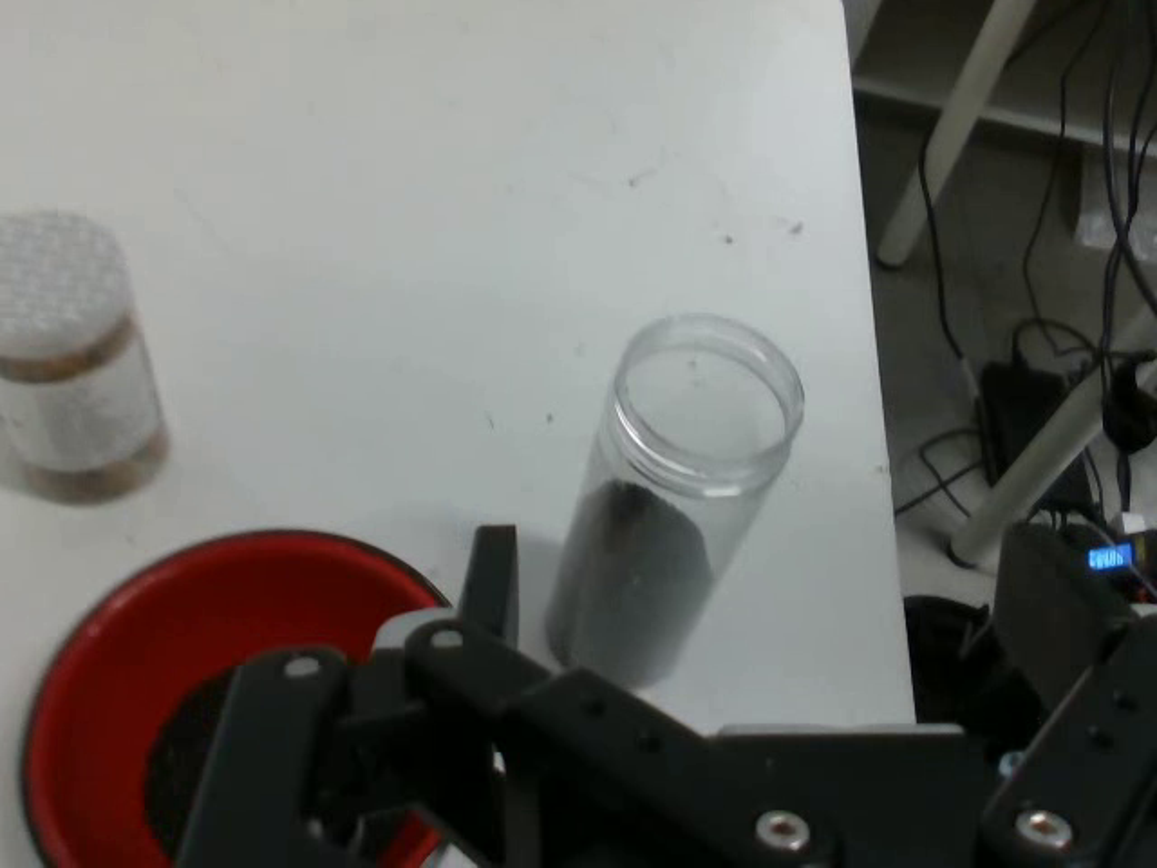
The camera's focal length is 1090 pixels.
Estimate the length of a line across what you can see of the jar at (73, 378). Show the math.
Real size ≈ 12.6 cm
Edges: (34, 214), (101, 497)
Apparent size = √((101 - 34)² + (497 - 214)²) = 291 px
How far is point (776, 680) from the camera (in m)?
0.49
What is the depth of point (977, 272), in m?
1.47
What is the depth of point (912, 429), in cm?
129.8
